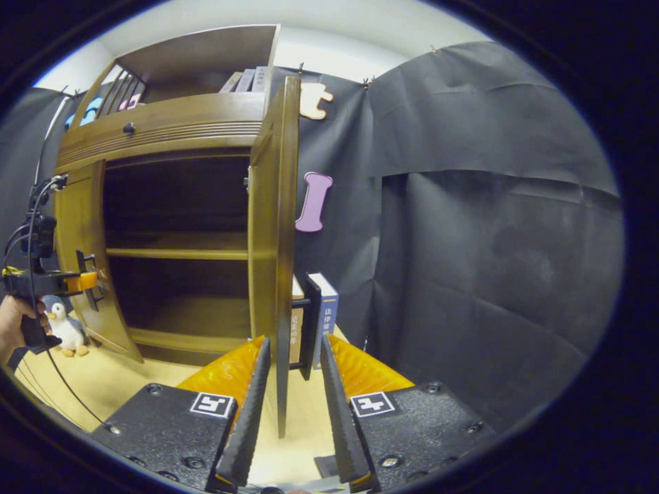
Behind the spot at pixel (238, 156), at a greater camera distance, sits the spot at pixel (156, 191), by 0.188 m.
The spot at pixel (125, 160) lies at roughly 0.269 m from the camera.
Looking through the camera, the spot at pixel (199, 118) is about 0.300 m away.
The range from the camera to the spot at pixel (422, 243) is 0.746 m.
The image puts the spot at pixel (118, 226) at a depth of 0.511 m.
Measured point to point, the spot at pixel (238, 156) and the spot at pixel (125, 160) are 0.248 m apart.
